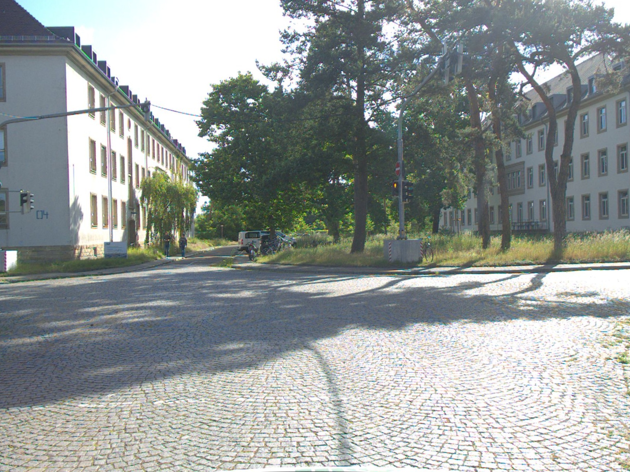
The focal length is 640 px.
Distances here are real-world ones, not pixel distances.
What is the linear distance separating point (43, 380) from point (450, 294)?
10.3 meters

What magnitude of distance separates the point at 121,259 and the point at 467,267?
19762 mm

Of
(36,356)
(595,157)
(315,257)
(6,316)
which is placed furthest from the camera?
(595,157)

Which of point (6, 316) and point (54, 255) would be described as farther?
point (54, 255)

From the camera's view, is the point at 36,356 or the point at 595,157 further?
the point at 595,157

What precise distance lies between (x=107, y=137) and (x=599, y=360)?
43.5 meters

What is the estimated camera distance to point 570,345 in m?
8.48

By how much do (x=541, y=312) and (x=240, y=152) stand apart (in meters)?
34.1

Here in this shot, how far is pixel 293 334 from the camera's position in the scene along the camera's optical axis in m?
9.65

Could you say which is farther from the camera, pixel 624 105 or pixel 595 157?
pixel 595 157

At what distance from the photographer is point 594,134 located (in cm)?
5522

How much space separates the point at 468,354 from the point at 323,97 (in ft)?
78.8

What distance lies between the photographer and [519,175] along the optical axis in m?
71.4

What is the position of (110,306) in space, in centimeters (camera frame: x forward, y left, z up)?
(1403, 451, -150)

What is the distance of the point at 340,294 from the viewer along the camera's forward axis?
615 inches

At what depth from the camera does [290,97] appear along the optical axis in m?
30.4

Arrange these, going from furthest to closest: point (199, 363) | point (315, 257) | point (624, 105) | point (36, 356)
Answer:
1. point (624, 105)
2. point (315, 257)
3. point (36, 356)
4. point (199, 363)

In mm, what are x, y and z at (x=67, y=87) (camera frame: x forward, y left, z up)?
(36890, 14401, 8271)

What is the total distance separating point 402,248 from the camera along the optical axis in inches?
1051

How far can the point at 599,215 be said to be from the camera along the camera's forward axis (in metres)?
54.8

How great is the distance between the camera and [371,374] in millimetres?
6881

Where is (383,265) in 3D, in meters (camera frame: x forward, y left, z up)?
(26.58, -2.88, -1.19)

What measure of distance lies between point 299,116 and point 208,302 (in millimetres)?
18459
